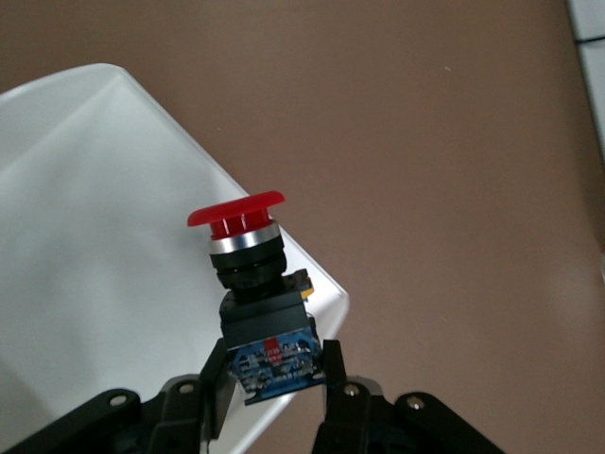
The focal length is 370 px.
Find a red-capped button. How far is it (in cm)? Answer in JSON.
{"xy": [244, 215], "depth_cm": 13.9}
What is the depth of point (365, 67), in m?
0.46
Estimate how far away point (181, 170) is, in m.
0.28
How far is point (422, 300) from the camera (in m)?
0.46
